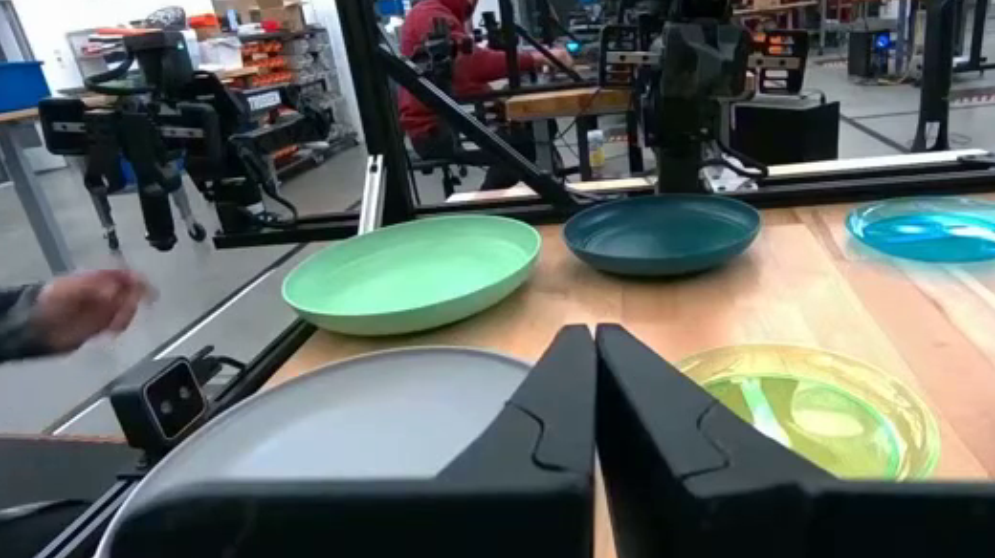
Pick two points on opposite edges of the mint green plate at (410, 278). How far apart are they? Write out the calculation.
Physical span ≈ 24.2 cm
Edge pixels: (287, 301), (538, 251)
Apparent span = √((538 - 287)² + (301 - 251)²) = 256 px
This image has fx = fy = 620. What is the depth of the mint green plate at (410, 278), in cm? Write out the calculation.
Depth = focal length · physical span / apparent span = 620 · 24.2 / 256 = 58.6 cm
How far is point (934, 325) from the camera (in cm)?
44.4
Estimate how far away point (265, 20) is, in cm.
465.9
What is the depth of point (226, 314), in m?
3.221
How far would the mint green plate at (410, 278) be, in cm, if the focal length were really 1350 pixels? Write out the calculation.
Depth = focal length · physical span / apparent span = 1350 · 24.2 / 256 = 127.6 cm
